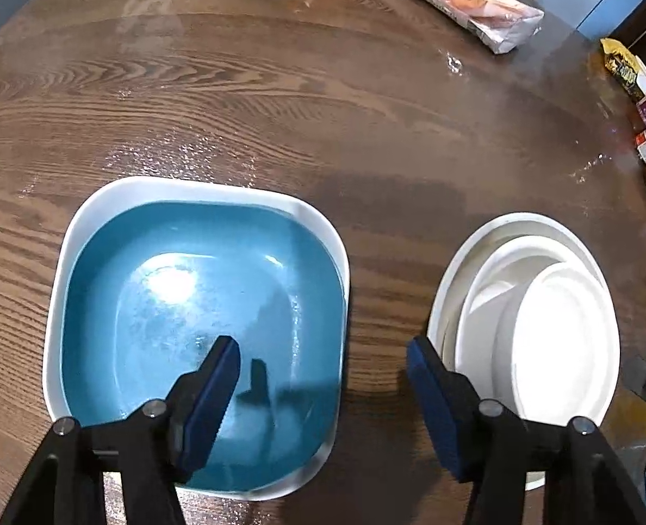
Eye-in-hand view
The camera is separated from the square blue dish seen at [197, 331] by 15 cm.
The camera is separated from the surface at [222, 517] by 14 cm.
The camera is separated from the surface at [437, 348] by 12 cm.
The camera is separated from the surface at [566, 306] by 13 cm.
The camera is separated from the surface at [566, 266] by 12 cm.
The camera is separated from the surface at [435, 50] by 25 cm.
